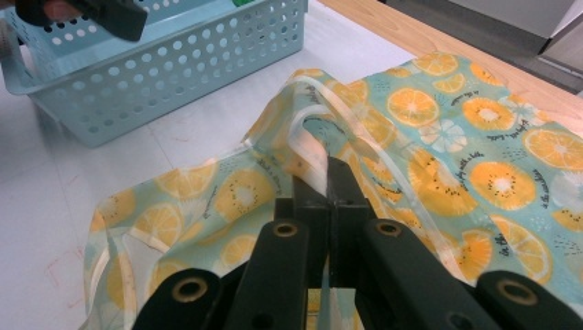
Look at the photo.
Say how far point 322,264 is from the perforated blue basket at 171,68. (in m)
0.268 m
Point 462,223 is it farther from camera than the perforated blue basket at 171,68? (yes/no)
No
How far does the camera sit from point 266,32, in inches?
12.8 in
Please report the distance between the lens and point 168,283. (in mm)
58 mm
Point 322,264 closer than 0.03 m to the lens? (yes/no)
No
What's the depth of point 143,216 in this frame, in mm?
240 mm
